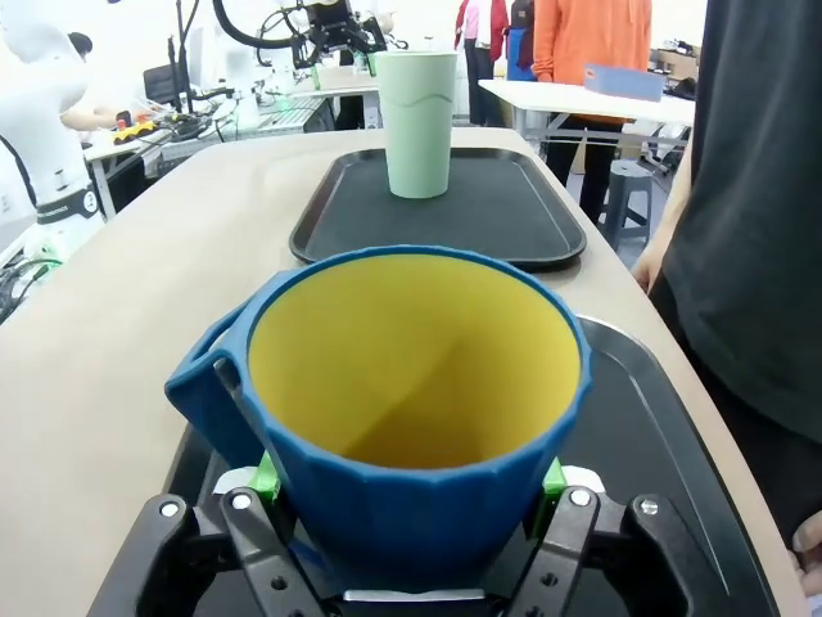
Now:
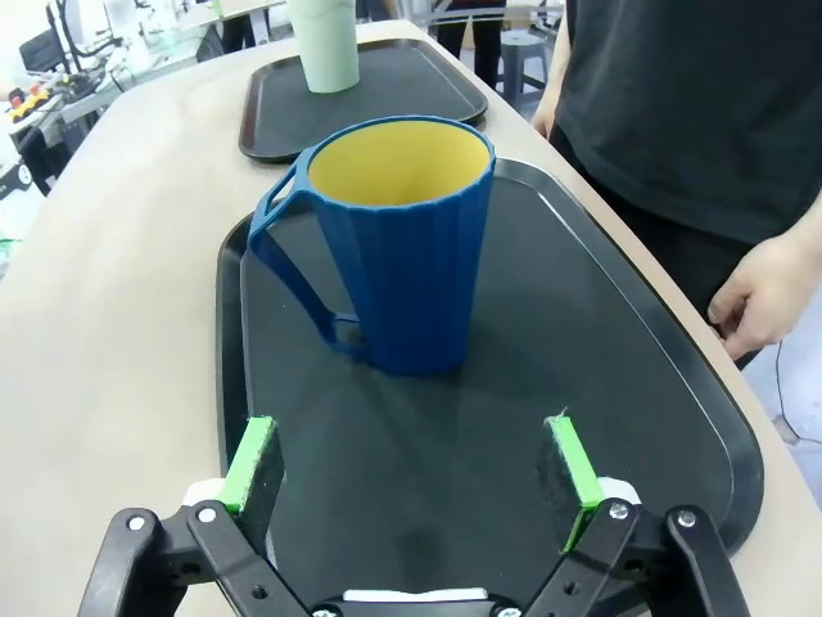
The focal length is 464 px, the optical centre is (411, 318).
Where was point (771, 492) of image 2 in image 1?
out of view
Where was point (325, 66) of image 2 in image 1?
[410, 165]
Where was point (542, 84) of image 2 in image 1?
[645, 220]
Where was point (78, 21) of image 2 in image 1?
[199, 62]
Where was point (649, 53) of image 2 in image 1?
[788, 205]
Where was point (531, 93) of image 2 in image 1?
[632, 228]
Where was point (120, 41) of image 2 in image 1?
[231, 93]
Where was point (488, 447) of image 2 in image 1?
out of view
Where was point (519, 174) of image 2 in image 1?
[612, 346]
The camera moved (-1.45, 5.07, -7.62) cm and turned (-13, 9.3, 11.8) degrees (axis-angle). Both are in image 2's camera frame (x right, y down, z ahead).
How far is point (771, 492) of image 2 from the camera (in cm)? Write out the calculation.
Match in image 1: out of view, so can't triangulate
Depth by eye ≈ 18.8 cm
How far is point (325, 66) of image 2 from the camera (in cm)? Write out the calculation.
Match in image 1: (410, 165)
Lens distortion: too large to triangulate
Depth by eye ≈ 50.0 cm
